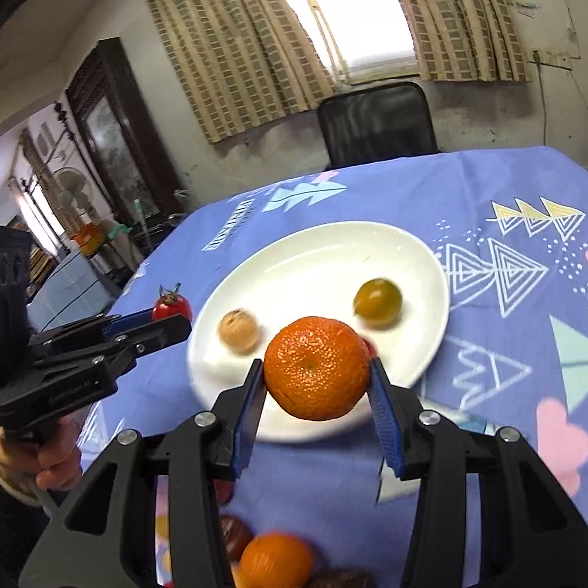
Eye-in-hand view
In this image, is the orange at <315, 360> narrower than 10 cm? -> yes
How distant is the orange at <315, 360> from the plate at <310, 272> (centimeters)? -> 23.1 cm
